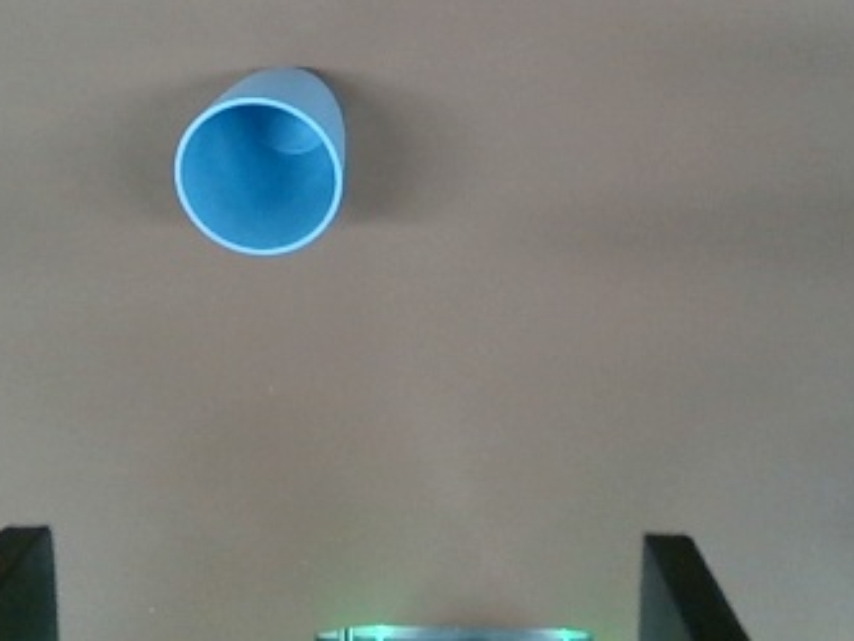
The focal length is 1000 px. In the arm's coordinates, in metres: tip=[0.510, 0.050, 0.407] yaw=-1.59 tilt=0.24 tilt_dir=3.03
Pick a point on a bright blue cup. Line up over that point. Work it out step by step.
Bright blue cup: pixel (266, 153)
Spot straight below the gripper: (411, 47)
Offset right in the image: about -0.080 m
Offset up in the image: about -0.054 m
Image right, in the arm's axes = (cos(yaw), sin(yaw)) = (cos(-1.59), sin(-1.59)) = (-0.019, -1.000)
Image up, in the arm's axes = (-sin(yaw), cos(yaw)) = (1.000, -0.019)
Move = offset right * image right + offset up * image up = -0.080 * (-0.019, -1.000) + (-0.054) * (1.000, -0.019) = (-0.052, 0.081) m
New position = tip + move = (0.510, 0.050) + (-0.052, 0.081) = (0.458, 0.131) m
Distance to move = sqrt((-0.052)^2 + 0.081^2) = 0.096 m
Lined up before moving (within 0.02 m)? 0.096 >= 0.02, so no
